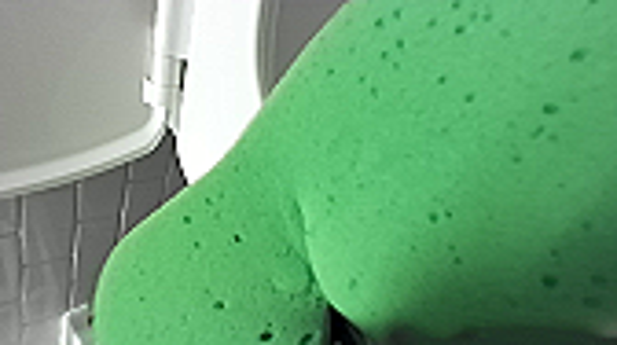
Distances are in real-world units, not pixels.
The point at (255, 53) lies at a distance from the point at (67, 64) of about 5.4 in.
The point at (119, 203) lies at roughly 25.2 in from the camera.
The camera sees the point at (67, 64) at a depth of 8.7 in.
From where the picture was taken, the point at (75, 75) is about 8.9 in away.
